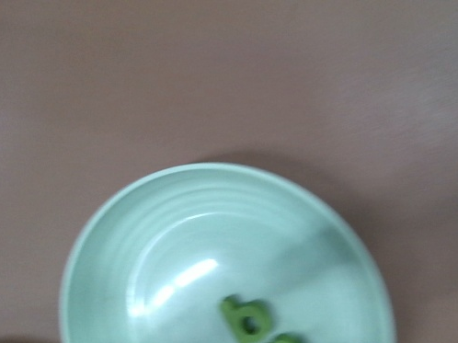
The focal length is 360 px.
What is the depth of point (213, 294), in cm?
22.5
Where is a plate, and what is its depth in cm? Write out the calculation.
Pixel: (217, 267)
Edge pixels: (61, 302), (389, 302)
Size in pixels = 389 - 61 = 328 px
True size ≈ 19.4 cm
Depth = focal length · true size / size in pixels = 360 · 19.4 / 328 = 21.3 cm
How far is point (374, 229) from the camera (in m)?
0.206
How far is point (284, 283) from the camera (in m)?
0.214
